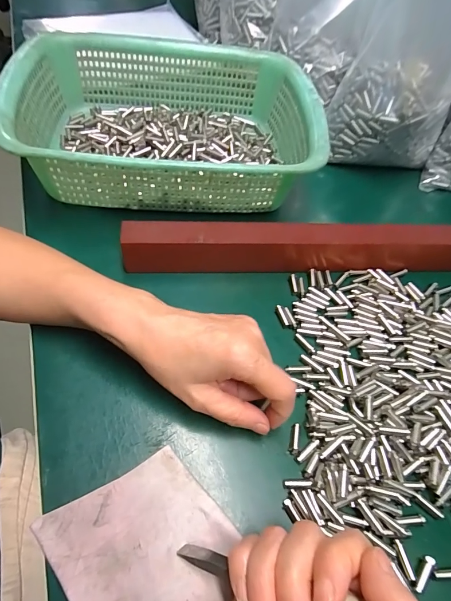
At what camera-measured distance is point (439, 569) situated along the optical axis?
194 millimetres

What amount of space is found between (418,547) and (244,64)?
1.623 ft

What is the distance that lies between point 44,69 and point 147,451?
0.40m

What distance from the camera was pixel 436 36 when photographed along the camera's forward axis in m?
0.41

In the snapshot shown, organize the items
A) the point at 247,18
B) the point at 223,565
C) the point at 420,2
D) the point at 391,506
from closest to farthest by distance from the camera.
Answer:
the point at 223,565, the point at 391,506, the point at 420,2, the point at 247,18

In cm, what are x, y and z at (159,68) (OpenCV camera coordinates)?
(-8.0, -26.6, 42.9)

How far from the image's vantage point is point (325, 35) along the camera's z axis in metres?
0.45

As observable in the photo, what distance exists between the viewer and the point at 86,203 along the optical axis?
1.107 feet

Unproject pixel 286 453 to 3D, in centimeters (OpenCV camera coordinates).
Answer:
(4.2, 11.1, 23.2)

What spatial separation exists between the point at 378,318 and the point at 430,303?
2.45 inches

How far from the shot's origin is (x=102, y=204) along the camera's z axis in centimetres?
34.0

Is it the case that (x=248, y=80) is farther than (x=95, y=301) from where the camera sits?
Yes

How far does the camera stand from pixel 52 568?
0.17 meters

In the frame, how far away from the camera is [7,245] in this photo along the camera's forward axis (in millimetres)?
256

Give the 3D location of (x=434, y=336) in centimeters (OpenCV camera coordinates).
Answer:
(17.8, 3.5, 29.9)

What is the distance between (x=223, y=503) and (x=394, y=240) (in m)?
0.27

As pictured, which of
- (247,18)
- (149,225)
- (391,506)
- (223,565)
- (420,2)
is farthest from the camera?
(247,18)

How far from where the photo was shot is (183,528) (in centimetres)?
19.2

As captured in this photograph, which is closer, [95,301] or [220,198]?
[95,301]

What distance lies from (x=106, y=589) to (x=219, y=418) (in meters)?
0.11

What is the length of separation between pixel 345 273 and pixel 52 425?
28.1 centimetres

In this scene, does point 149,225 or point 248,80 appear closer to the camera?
point 149,225

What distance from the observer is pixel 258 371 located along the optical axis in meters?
0.20
